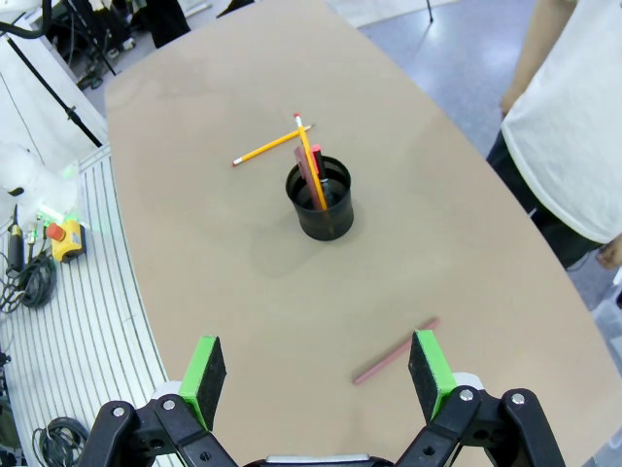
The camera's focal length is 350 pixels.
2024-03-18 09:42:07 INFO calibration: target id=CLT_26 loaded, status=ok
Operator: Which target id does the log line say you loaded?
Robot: CLT_26
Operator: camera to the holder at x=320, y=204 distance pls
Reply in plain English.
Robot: The depth at the holder at x=320, y=204 is 460 millimeters.
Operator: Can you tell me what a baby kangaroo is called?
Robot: A baby kangaroo is called a joey.
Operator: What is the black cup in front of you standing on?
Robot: the tan tabletop
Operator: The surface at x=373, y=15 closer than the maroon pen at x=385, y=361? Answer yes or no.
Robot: No
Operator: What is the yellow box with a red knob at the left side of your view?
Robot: It looks like an emergency stop button.
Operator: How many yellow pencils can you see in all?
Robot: two
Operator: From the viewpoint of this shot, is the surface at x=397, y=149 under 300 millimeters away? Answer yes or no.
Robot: No
